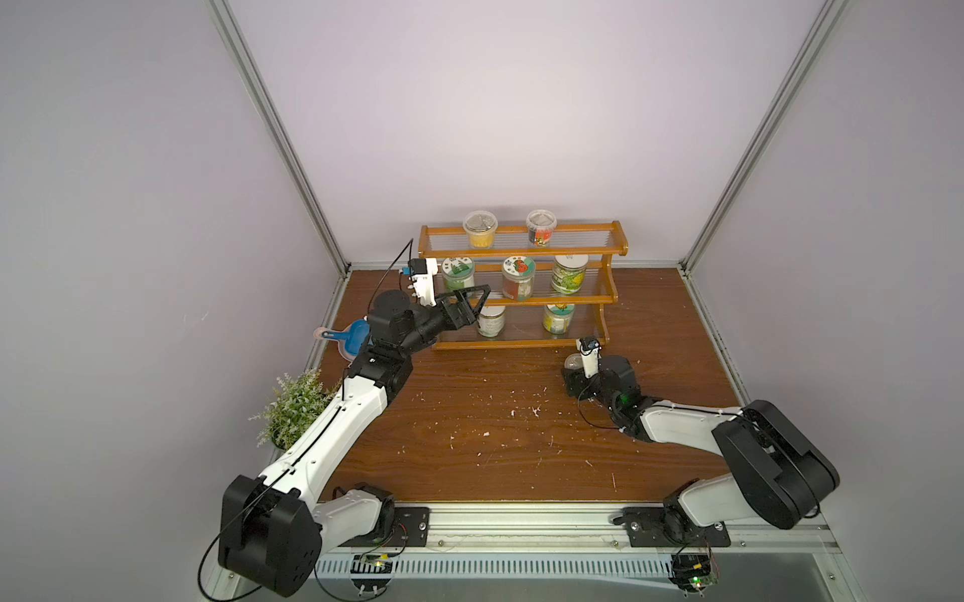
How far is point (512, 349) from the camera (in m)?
1.020
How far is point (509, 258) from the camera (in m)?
0.916
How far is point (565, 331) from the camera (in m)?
1.034
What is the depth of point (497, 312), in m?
0.965
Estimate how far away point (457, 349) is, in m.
1.016
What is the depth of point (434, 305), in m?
0.660
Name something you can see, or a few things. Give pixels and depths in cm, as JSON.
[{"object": "red seed cup", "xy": [540, 222], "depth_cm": 84.1}, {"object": "strawberry lid seed jar", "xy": [518, 271], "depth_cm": 88.8}, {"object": "yellow seed cup", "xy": [480, 225], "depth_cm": 83.7}, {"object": "teal-lid jar", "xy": [557, 319], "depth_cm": 99.4}, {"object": "small green potted plant", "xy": [294, 395], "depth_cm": 75.7}]
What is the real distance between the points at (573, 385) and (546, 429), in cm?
13.2
